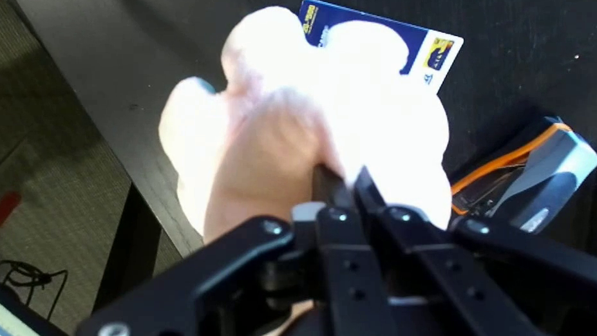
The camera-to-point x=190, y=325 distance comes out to 3.5 inches.
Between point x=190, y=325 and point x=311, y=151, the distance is 3.5 inches.
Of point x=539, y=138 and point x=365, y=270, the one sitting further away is point x=539, y=138.
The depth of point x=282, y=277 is 4.8 inches.
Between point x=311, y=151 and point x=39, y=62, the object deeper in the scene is point x=39, y=62.
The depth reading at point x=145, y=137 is 15.9 inches.
